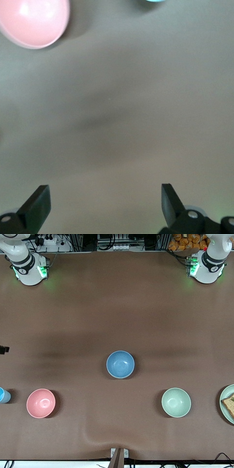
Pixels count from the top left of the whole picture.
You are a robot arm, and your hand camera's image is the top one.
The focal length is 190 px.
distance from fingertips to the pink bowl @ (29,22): 13.7 in.
